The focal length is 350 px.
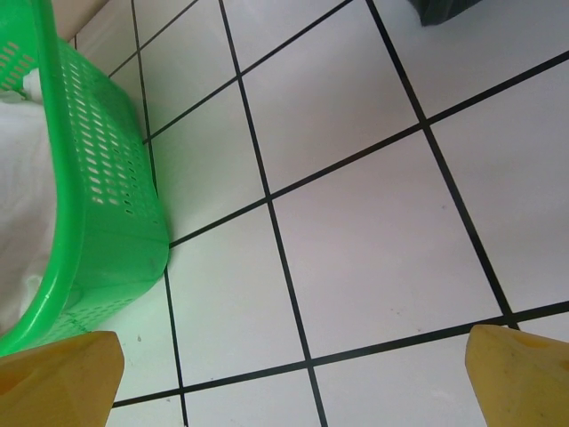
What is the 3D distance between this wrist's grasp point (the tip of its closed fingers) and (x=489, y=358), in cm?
4.8

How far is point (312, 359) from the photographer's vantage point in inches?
7.52

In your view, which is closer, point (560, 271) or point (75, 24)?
point (560, 271)

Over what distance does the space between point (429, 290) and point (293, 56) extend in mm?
169

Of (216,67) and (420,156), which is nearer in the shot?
(420,156)

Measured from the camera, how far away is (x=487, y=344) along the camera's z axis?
83 mm

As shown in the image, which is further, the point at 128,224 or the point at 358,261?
the point at 128,224

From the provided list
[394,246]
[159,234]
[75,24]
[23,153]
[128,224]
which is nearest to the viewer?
[394,246]

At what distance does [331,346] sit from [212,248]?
0.103 m

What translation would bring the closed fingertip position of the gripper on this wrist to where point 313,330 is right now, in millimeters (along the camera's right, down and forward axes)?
(14, 28, 100)

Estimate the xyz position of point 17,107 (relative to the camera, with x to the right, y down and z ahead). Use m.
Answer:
(-0.223, -0.092, 0.290)

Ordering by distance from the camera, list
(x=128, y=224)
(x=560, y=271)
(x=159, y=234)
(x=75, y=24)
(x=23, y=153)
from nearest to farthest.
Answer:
(x=560, y=271)
(x=128, y=224)
(x=159, y=234)
(x=23, y=153)
(x=75, y=24)

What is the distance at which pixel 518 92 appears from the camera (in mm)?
162

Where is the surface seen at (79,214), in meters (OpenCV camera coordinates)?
(-0.098, -0.001, 0.167)

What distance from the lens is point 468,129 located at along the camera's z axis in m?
0.170

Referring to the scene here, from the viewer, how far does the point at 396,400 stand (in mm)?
166

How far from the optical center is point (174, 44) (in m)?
0.304

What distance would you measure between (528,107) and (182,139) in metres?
0.226

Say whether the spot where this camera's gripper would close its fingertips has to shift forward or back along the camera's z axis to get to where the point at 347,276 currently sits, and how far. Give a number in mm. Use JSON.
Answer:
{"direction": "forward", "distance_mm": 96}

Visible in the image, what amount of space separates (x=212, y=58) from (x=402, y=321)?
0.770 feet

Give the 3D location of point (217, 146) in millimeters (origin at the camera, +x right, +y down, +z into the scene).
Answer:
(-49, -52, 256)

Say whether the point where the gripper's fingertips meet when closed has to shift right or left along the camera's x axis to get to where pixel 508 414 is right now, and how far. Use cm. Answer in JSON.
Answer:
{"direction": "right", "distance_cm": 4.7}

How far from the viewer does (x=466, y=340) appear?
15.6cm

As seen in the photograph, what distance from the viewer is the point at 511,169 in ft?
0.518

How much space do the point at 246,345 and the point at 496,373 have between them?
15.8 cm

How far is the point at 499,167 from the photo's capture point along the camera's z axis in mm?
161

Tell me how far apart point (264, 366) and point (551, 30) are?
22.3 cm
